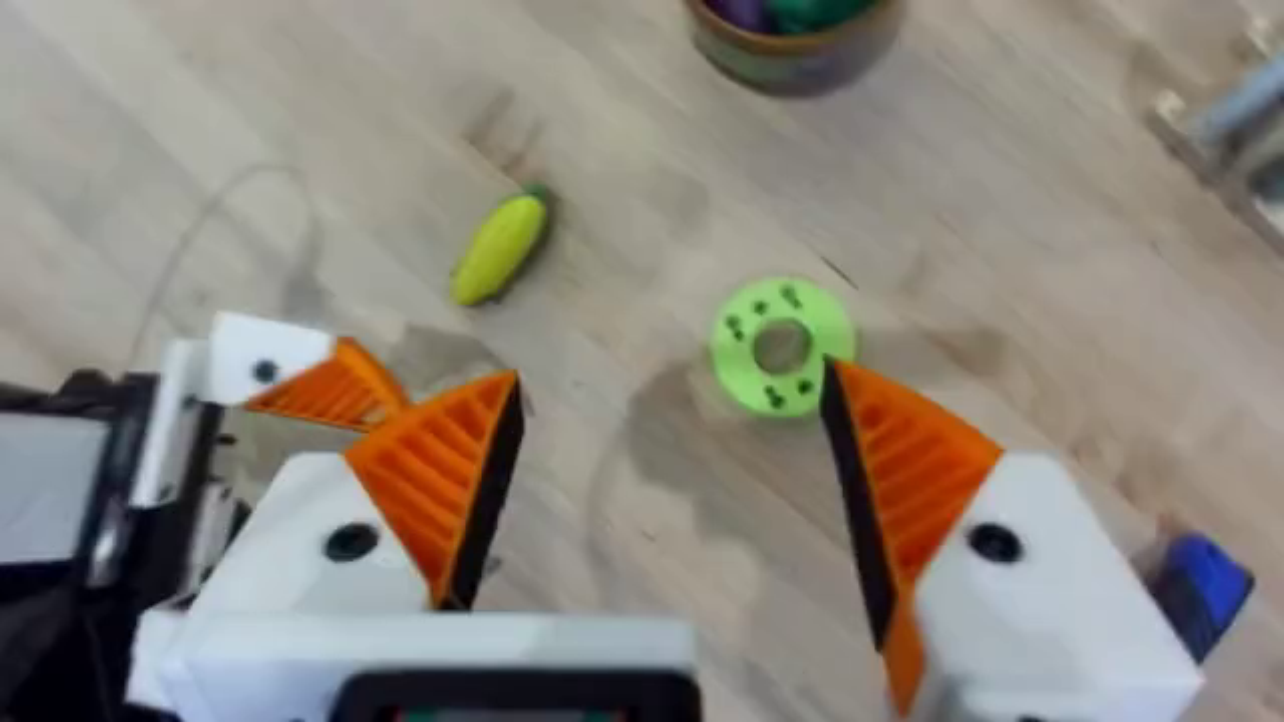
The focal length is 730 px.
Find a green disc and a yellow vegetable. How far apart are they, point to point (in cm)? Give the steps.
Green disc: at (783, 311), depth ~ 45.6 cm
Yellow vegetable: at (510, 233), depth ~ 46.4 cm
Difference across the image ~ 17.8 cm
Depth difference = 46.4 - 45.6 = 0.8 cm
Distance = sqrt(difference across the image**2 + depth difference**2) = sqrt(17.8**2 + 0.8**2) = 17.8 cm
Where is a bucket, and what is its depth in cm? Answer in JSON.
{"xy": [809, 63], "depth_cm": 42.8}
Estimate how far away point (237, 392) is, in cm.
32.0
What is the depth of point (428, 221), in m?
0.502
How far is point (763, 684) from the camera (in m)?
0.474
